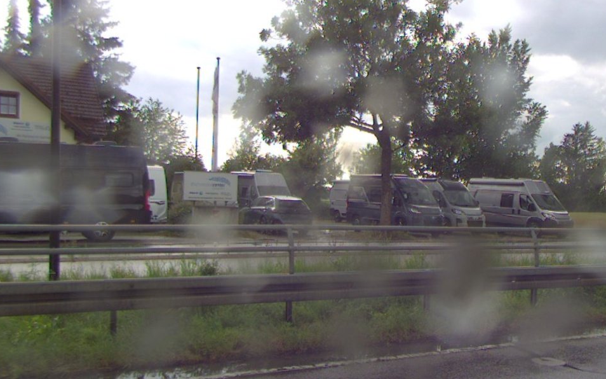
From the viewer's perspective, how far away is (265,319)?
7.66 m

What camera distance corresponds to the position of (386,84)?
22009 mm

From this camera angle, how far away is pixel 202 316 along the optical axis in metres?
7.79

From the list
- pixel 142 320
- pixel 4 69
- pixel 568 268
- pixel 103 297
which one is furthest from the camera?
pixel 4 69

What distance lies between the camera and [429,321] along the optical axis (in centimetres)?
766

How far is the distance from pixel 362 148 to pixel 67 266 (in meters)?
34.8

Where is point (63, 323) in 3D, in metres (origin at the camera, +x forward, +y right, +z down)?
(7.06, -2.56, 1.40)

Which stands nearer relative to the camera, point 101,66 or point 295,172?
point 101,66

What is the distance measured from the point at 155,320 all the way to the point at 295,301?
2.02 metres

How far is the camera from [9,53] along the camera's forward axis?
112ft

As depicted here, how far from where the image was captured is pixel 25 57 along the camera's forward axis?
34.4 m

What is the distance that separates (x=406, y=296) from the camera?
952cm

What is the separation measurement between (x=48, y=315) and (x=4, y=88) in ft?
82.8

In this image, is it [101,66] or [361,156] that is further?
[101,66]

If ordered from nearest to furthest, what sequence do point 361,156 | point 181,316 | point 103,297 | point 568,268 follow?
1. point 103,297
2. point 181,316
3. point 568,268
4. point 361,156

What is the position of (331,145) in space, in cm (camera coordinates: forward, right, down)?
(6112, 287, -403)

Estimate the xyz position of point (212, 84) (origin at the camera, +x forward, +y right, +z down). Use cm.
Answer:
(2465, -338, -386)

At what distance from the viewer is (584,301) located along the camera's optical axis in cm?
918

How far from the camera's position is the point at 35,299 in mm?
6194

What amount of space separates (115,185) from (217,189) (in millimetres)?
5030

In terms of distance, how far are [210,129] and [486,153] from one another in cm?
2243

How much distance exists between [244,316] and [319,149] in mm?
52575

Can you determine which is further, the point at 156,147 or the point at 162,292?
the point at 156,147
